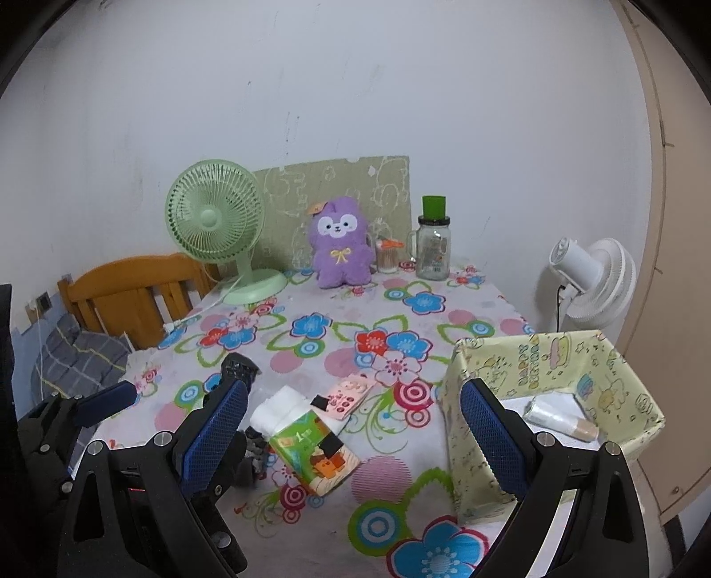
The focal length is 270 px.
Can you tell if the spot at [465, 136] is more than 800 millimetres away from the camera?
No
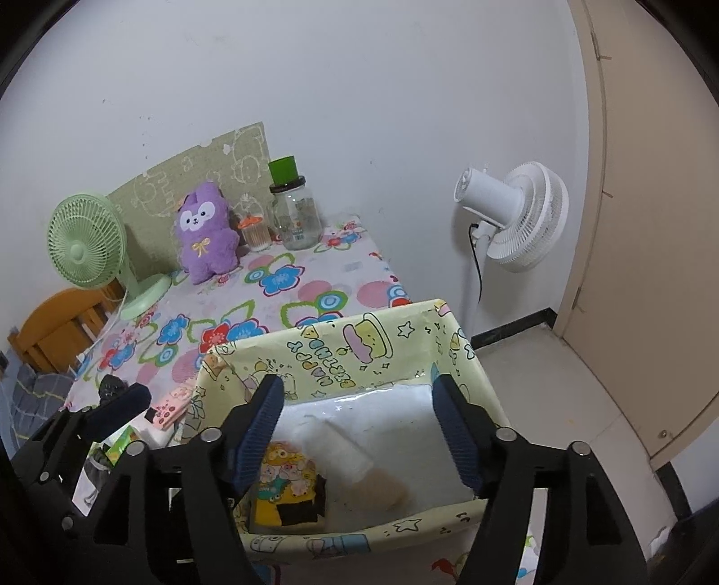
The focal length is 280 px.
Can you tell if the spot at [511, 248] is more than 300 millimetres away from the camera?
Yes
